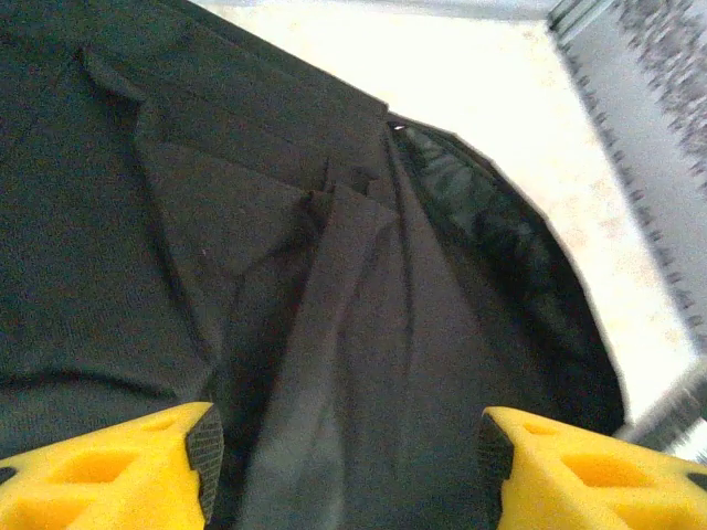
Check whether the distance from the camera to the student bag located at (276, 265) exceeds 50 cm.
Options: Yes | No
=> No
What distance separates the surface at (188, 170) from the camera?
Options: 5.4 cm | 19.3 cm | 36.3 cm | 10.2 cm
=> 19.3 cm
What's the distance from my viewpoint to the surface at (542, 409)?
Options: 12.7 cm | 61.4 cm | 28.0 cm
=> 28.0 cm
